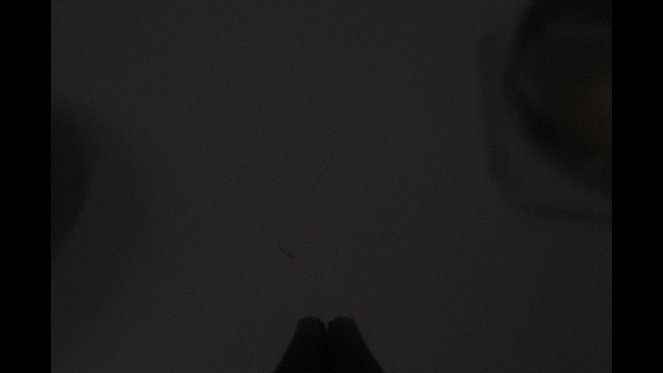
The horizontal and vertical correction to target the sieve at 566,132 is 18 cm to the right and 0 cm up.
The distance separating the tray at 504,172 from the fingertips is 33 cm.
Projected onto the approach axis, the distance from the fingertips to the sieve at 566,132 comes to 26 cm.
